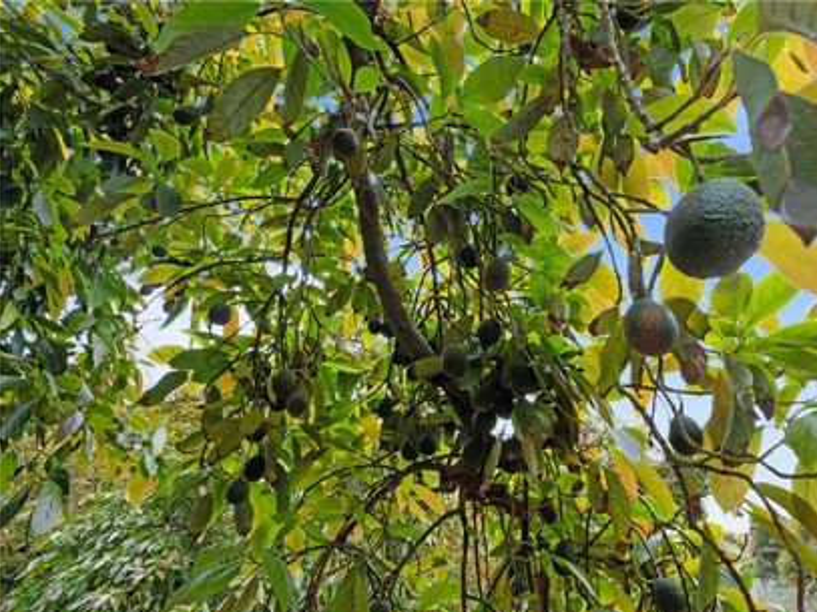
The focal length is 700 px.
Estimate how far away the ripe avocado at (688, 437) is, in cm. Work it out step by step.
Edge pixels: (684, 414), (684, 455)
Physical span ≈ 3.6 cm
Span in pixels = 455 − 414 = 41 px
Depth = focal length × physical span / span in pixels = 700 × 3.6 / 41 = 61.5 cm
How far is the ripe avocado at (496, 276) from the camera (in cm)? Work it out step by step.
Edge pixels: (496, 256), (496, 291)
Physical span ≈ 4.0 cm
Span in pixels = 291 − 256 = 35 px
Depth = focal length × physical span / span in pixels = 700 × 4.0 / 35 = 80.0 cm
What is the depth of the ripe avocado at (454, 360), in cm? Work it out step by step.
Edge pixels: (456, 345), (456, 378)
Physical span ≈ 3.6 cm
Span in pixels = 378 − 345 = 33 px
Depth = focal length × physical span / span in pixels = 700 × 3.6 / 33 = 76.4 cm
